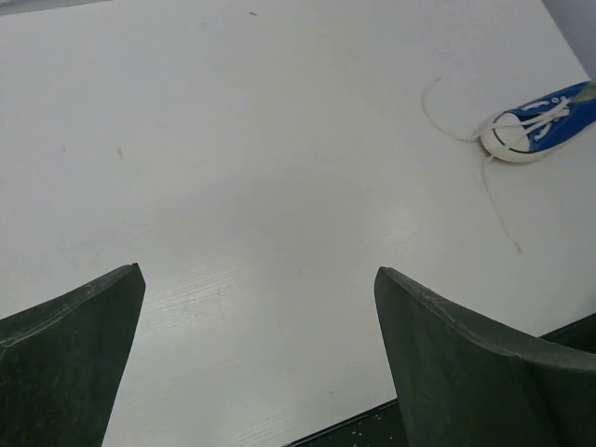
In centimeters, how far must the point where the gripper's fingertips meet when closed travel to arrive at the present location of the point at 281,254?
39.6

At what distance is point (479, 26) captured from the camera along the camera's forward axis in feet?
2.418

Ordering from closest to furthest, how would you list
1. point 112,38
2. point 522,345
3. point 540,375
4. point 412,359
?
point 540,375 → point 522,345 → point 412,359 → point 112,38

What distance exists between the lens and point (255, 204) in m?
0.556

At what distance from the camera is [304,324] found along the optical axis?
524 mm

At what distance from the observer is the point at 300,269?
1.783 feet

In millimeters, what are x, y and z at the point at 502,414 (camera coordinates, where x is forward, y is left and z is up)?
(69, -34, -32)

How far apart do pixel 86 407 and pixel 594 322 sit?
0.703 metres

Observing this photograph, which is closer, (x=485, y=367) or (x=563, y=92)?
(x=485, y=367)

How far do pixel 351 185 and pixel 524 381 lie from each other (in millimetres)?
539

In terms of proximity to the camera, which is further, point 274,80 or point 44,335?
point 274,80

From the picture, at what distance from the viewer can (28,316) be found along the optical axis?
9.0cm

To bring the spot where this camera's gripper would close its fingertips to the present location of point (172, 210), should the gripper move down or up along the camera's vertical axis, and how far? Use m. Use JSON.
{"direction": "up", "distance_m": 0.035}

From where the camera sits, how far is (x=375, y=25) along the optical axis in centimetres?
68.9

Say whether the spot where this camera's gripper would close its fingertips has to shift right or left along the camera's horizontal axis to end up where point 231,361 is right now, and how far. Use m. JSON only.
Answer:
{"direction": "left", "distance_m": 0.068}

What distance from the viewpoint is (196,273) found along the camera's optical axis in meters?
0.512

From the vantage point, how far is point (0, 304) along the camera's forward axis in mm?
453

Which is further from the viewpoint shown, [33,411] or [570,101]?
[570,101]

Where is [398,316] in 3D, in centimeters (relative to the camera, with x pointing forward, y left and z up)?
(12.4, -3.0, -2.8)

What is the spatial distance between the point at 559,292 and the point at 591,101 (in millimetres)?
304

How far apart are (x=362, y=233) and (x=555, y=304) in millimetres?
306

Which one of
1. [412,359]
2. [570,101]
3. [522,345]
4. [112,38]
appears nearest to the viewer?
[522,345]

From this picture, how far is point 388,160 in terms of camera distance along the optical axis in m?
0.620

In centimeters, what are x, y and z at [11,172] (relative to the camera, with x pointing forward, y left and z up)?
(49.7, 37.1, 6.6)

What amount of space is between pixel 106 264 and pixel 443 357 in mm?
484

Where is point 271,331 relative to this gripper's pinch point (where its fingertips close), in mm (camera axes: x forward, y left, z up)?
(363, 20, -120)

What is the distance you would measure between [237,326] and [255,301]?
0.129ft
